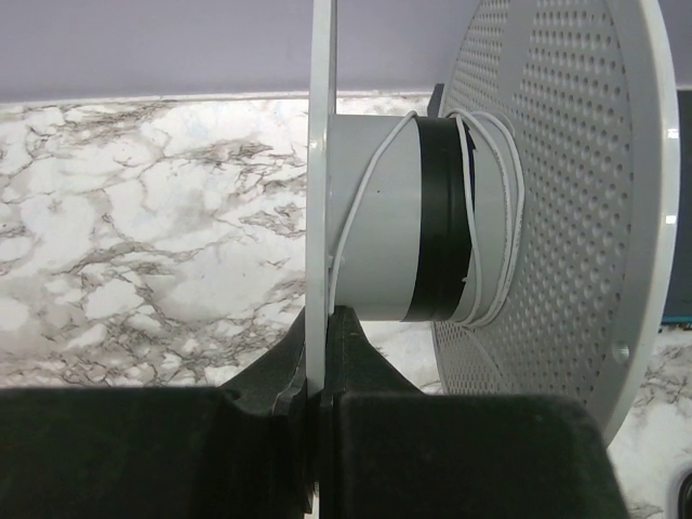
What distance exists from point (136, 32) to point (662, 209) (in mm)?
519

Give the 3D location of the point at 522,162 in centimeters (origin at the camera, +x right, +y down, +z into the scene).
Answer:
(5.6, -3.3, 13.5)

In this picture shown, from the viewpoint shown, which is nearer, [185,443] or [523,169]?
[185,443]

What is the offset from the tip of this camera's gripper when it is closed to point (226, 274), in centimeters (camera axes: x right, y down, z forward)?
(-12.7, -0.8, 31.2)

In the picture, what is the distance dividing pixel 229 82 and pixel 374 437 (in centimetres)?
57.0

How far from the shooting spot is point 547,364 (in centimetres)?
11.9

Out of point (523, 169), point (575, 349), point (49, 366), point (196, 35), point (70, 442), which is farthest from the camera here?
point (196, 35)

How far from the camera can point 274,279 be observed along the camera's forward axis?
1.517 ft

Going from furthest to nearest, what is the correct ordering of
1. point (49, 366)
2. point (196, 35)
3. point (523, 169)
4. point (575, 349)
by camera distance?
point (196, 35)
point (49, 366)
point (523, 169)
point (575, 349)

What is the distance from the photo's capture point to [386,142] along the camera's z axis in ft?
0.45

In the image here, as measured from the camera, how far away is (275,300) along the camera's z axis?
455 mm

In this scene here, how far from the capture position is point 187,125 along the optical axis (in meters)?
0.52

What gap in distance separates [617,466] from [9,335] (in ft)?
2.07

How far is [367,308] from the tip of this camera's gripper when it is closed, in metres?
0.01

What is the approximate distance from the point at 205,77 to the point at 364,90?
0.20 metres

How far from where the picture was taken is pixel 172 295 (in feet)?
1.48

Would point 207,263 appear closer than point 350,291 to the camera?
No

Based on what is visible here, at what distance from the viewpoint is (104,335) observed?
432 mm

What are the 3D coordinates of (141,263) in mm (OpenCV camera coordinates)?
(-226, -1, 459)

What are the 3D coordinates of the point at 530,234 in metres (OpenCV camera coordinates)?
(0.056, -0.009, 0.130)

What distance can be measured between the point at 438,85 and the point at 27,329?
0.53 metres

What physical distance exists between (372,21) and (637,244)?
45.3 cm

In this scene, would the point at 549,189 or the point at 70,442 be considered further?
the point at 549,189

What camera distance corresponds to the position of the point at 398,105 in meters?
0.55

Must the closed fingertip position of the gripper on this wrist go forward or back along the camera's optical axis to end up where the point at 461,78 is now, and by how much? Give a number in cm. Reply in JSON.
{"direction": "forward", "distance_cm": 4.4}

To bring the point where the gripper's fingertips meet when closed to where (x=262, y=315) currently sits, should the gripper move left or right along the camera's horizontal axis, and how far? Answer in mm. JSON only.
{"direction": "left", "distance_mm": 86}

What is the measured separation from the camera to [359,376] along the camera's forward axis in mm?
85
